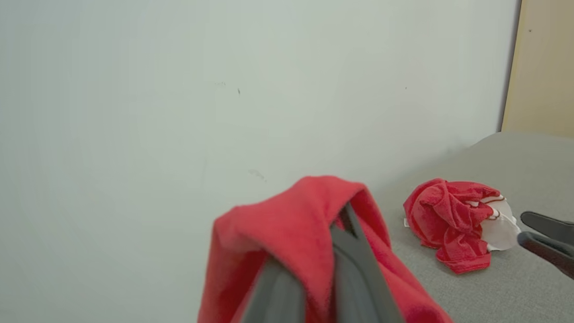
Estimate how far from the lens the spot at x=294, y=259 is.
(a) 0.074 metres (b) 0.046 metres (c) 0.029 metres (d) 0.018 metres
a
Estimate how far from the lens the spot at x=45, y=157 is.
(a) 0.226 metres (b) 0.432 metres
b
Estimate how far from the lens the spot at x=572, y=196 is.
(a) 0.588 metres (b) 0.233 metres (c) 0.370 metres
a
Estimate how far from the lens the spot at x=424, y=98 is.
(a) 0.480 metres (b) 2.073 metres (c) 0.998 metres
c
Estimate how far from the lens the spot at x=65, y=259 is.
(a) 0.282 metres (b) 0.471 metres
b
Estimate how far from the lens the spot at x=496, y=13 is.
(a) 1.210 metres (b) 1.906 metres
a
